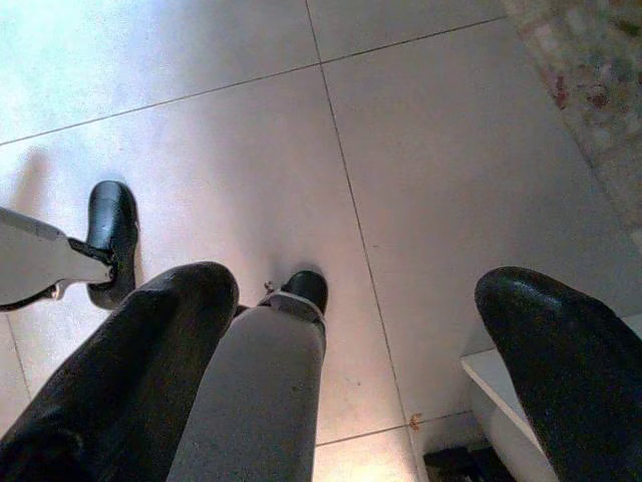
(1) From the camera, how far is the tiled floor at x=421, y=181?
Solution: about 596 mm
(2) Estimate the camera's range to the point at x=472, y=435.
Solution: about 632 mm
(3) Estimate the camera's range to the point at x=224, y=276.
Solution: about 102 mm
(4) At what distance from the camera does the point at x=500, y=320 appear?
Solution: about 92 mm
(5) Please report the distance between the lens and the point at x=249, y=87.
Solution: about 591 mm
